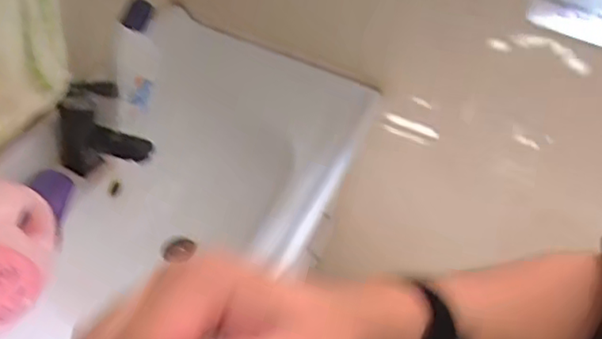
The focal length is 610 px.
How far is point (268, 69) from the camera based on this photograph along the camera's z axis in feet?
4.334

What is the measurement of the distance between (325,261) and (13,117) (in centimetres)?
84.0

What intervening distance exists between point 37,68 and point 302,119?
2.082ft

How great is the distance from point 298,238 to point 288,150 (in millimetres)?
281

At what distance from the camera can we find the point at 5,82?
2.556 feet

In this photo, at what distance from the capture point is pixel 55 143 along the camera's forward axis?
100.0cm

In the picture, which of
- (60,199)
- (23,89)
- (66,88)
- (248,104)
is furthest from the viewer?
(248,104)

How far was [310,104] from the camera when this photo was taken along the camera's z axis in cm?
132.7

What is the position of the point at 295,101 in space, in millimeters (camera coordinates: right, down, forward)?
(-13, -149, 1334)

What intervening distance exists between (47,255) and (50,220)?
0.056 meters

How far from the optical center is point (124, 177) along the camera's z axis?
1069mm

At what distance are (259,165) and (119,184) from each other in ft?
1.315

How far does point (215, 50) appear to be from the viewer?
1.320 metres

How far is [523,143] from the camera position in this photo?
7.036 feet

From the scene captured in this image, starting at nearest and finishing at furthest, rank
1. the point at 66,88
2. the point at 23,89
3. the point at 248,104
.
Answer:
1. the point at 23,89
2. the point at 66,88
3. the point at 248,104

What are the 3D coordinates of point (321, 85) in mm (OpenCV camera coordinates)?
(44, -178, 1281)

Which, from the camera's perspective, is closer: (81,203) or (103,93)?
(103,93)

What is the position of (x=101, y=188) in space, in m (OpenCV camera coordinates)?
(-0.349, 0.033, 1.064)

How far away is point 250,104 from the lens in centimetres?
130.7

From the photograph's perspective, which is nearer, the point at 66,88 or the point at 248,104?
the point at 66,88

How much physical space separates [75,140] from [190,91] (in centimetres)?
33.4

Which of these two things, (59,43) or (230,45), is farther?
(230,45)

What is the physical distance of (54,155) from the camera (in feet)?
3.319
